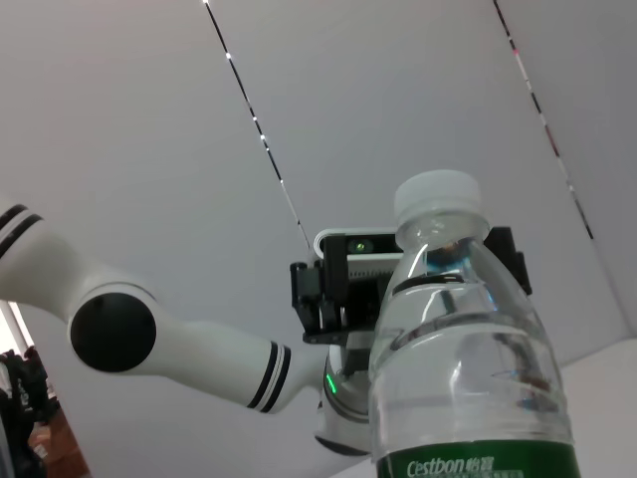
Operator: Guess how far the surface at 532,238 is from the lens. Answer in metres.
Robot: 0.909 m.
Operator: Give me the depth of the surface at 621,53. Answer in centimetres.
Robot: 70.4 cm.
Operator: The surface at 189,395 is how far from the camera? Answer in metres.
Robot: 0.856 m.
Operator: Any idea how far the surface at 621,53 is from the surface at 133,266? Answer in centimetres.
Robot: 67.6 cm.
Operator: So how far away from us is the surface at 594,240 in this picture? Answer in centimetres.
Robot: 91.4 cm.
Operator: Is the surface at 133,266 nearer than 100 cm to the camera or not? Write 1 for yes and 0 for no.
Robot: 1
